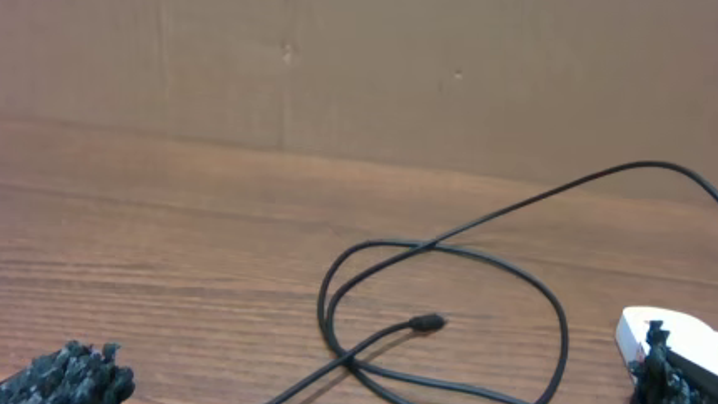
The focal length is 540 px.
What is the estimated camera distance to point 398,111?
2.007 feet

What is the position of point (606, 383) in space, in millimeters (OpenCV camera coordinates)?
(160, 117, 348)

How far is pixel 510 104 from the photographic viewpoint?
587 millimetres

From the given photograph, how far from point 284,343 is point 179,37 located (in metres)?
0.408

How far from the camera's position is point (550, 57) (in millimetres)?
559

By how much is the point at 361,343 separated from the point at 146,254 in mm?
200

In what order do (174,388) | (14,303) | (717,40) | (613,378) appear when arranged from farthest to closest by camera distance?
(717,40)
(14,303)
(613,378)
(174,388)

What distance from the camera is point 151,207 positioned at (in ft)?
1.678

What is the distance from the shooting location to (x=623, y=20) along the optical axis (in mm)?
532

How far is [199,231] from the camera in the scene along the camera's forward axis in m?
0.481

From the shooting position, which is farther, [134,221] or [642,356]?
[134,221]

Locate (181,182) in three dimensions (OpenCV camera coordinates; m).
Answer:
(-0.181, -0.020, 0.560)

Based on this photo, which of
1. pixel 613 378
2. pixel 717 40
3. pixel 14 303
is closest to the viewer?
pixel 613 378

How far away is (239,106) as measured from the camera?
64.0 cm

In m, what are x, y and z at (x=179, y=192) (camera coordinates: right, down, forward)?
(-0.177, -0.009, 0.541)

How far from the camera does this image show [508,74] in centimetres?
57.4

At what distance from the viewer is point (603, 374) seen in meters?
0.356

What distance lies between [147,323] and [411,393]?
0.183 m

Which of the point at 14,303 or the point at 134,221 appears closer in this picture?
the point at 14,303

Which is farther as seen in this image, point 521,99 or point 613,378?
point 521,99

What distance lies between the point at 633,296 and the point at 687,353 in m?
0.140

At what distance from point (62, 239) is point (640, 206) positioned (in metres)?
0.565

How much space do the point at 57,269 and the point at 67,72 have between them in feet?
1.109
